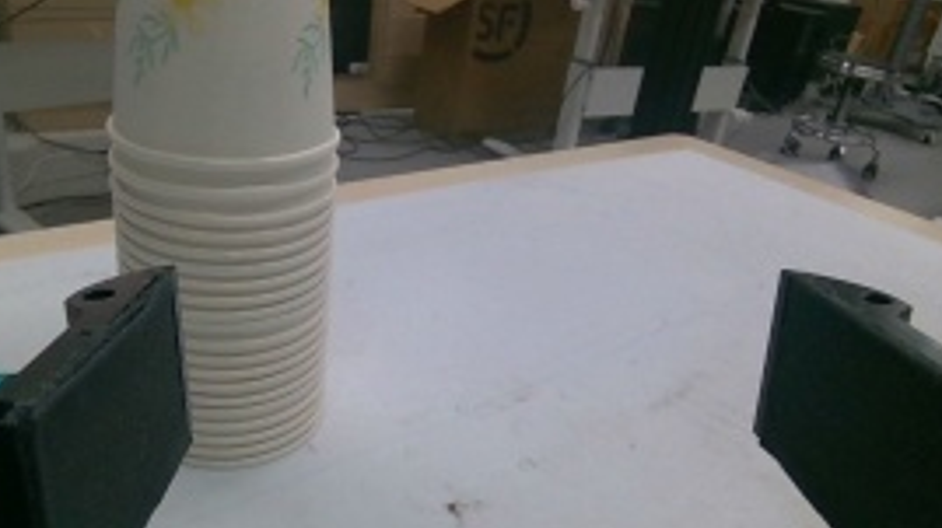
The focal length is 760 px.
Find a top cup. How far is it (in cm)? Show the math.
Position in the image: (222, 82)
Opposite edges: (117, 20), (327, 20)
Apparent size = 327 - 117 = 210 px
Actual size ~ 5.7 cm
Distance from the camera = focal length * actual size / apparent size = 760 * 5.7 / 210 = 20.6 cm
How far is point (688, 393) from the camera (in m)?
0.339
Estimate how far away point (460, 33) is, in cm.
258.8
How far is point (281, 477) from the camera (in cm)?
26.5
